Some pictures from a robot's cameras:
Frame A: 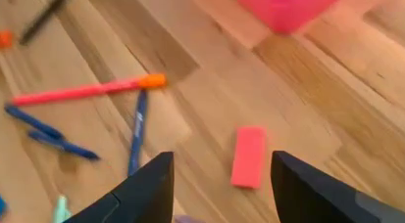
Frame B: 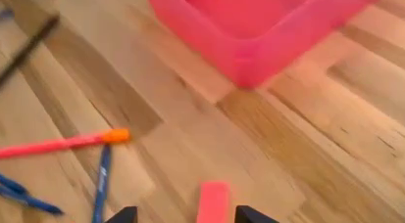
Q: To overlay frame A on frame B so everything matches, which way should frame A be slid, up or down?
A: Down.
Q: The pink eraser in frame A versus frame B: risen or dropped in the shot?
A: Risen.
